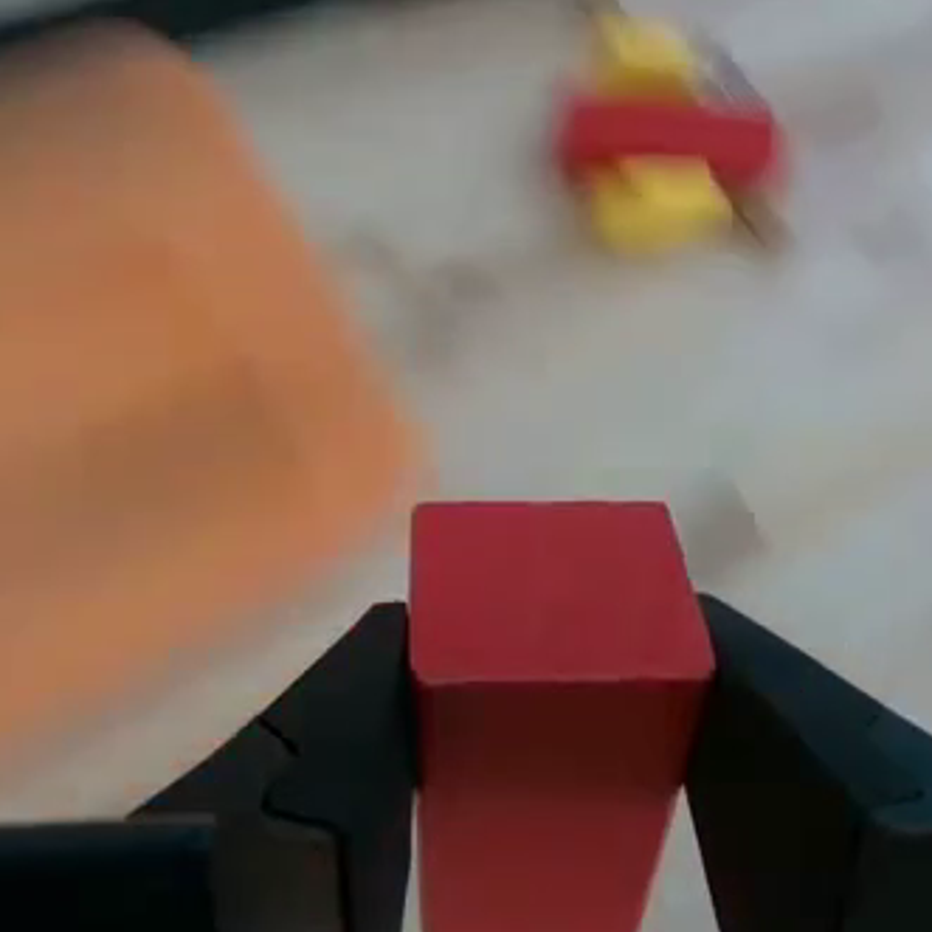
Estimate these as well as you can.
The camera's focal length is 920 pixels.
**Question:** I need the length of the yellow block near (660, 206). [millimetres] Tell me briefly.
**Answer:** From one end to the other, the yellow block near (660, 206) is roughly 46 mm.

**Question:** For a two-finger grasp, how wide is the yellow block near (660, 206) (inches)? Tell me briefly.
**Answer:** To grasp the yellow block near (660, 206), the gripper must open about 1.1 in.

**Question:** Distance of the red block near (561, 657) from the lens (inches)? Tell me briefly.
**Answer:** In camera coordinates, the red block near (561, 657) has a depth of 3.5 in.

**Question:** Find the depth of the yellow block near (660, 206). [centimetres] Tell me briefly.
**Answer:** The z-distance from the camera to the yellow block near (660, 206) is 28.7 cm.

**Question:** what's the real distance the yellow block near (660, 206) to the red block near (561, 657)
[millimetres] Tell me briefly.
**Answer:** Going straight from the yellow block near (660, 206) to the red block near (561, 657) covers 231 mm.

